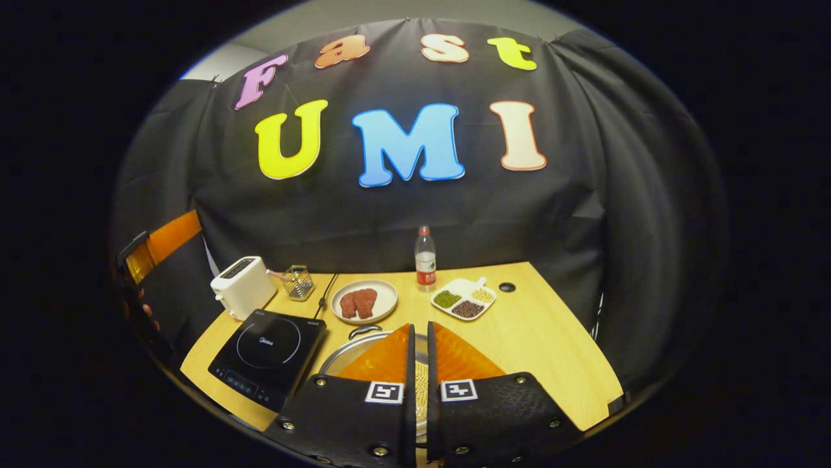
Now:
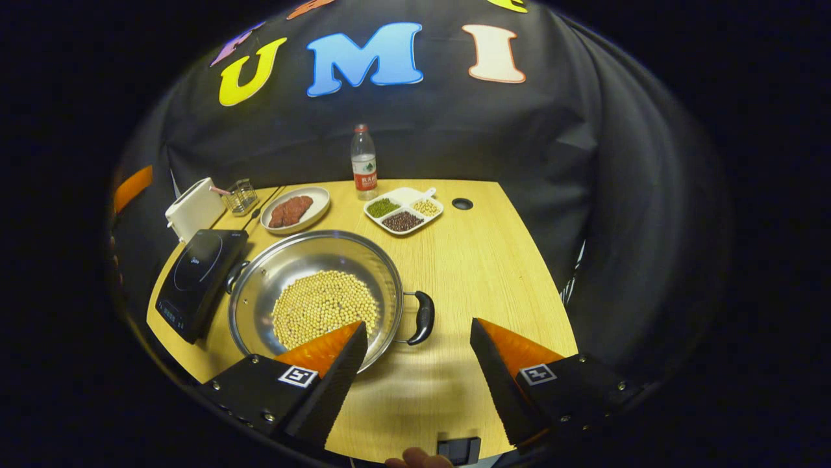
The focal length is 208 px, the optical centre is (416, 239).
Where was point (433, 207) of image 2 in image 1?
[487, 294]
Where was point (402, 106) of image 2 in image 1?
[449, 204]
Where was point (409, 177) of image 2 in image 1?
[458, 267]
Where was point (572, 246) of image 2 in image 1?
[593, 298]
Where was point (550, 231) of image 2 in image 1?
[575, 290]
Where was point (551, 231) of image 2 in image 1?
[575, 290]
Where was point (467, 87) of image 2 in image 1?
[500, 177]
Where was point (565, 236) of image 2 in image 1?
[587, 292]
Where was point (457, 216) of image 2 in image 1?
[506, 299]
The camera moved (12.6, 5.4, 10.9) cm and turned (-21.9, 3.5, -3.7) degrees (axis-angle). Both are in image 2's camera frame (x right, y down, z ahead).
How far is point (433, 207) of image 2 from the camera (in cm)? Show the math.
In image 1: (487, 294)
Lens distortion: too large to triangulate
Estimated depth ≈ 48.5 cm
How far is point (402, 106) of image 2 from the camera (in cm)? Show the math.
In image 1: (449, 204)
Lens distortion: too large to triangulate
Estimated depth ≈ 47.2 cm
